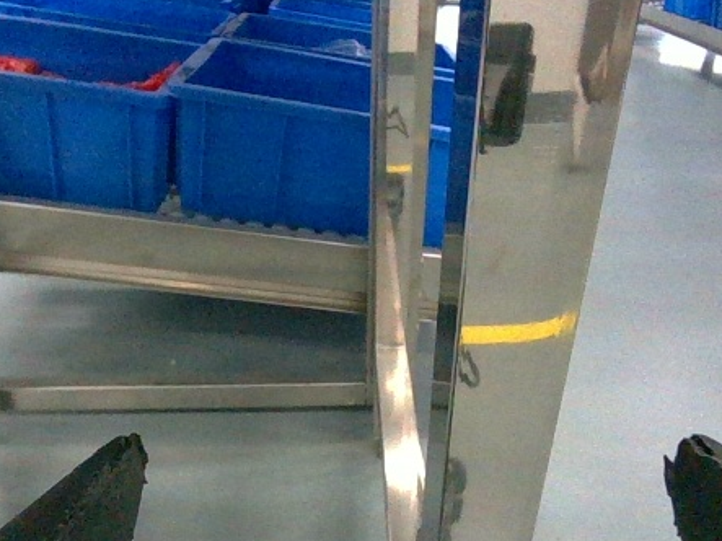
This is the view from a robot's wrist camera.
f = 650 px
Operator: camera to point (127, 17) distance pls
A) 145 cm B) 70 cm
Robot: A)
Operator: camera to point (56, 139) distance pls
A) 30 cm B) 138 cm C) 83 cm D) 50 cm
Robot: C)
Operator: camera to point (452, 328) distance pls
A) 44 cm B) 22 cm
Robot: B)
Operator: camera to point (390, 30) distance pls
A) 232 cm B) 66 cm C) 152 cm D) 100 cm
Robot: B)
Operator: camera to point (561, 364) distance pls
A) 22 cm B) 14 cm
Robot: A)
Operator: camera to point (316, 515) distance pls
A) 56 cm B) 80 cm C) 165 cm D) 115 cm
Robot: B)
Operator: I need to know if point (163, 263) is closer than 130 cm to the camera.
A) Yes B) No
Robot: A)
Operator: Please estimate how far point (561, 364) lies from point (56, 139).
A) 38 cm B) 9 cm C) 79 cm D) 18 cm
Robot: C)
